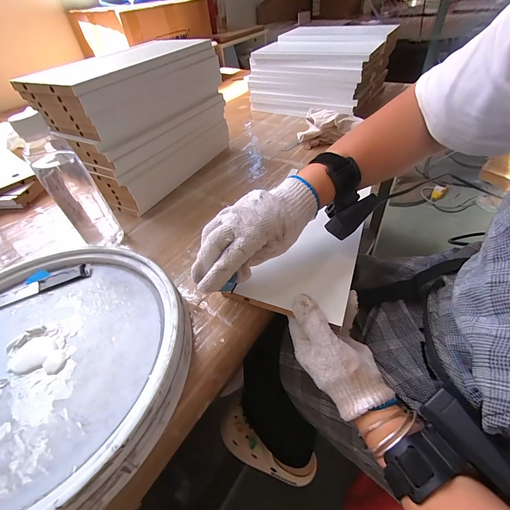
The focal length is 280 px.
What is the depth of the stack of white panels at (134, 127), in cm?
51.6
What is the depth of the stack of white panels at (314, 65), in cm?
78.0
